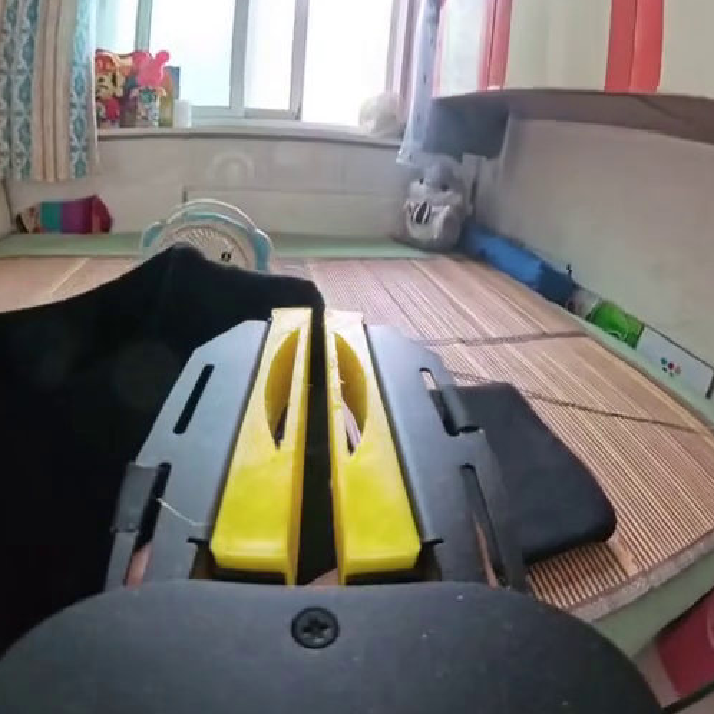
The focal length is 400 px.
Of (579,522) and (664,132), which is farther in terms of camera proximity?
(664,132)

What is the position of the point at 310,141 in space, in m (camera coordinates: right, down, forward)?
(-0.223, -1.067, 1.795)

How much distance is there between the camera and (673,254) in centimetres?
108.9

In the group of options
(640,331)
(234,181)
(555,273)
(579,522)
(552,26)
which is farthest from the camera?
(234,181)

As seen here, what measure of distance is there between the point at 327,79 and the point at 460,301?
1579mm

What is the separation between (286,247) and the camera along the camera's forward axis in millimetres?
1759

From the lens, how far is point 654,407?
85.3 centimetres

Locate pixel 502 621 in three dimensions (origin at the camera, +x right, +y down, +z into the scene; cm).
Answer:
(2.1, 3.8, 4.9)

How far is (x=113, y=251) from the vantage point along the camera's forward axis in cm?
147.3

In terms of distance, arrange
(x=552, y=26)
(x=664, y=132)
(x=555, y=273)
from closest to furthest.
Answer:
(x=552, y=26), (x=664, y=132), (x=555, y=273)

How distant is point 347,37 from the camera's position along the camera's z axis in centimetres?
183.7

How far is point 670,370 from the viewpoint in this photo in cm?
112.4

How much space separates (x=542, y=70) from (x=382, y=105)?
1.281 meters

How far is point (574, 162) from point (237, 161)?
1550 mm

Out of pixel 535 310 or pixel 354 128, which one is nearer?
pixel 535 310

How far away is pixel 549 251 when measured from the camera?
1658 mm

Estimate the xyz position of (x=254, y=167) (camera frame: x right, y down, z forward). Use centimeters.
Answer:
(-50.0, -93.1, 178.5)

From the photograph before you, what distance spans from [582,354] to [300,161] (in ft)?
5.079

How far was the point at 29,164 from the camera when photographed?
134.6cm

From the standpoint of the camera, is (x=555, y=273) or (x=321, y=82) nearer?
(x=555, y=273)

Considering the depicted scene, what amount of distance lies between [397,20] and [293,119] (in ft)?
2.898

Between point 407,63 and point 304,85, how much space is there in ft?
1.971

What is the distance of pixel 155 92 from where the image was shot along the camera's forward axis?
1.569m
